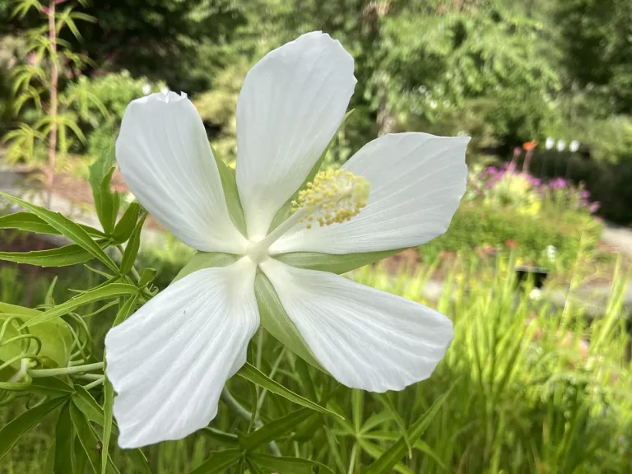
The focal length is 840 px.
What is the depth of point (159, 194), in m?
0.248
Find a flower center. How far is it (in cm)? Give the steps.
Position in the image: (321, 206)
Opposite edges: (247, 252), (365, 179)
Span in pixels = √((365 − 247)² + (252 − 179)²) = 139 px
Physical span ≈ 4.7 cm
Distance from the camera = focal length × physical span / span in pixels = 840 × 4.7 / 139 = 28.4 cm
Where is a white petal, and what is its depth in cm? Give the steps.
Position in the image: (288, 121)
Opposite edges: (248, 236), (322, 35)
Span in pixels = √((322 − 248)² + (236 − 35)²) = 214 px
Physical span ≈ 7.0 cm
Distance from the camera = focal length × physical span / span in pixels = 840 × 7.0 / 214 = 27.5 cm
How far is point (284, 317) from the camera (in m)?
0.276
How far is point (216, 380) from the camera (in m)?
0.240
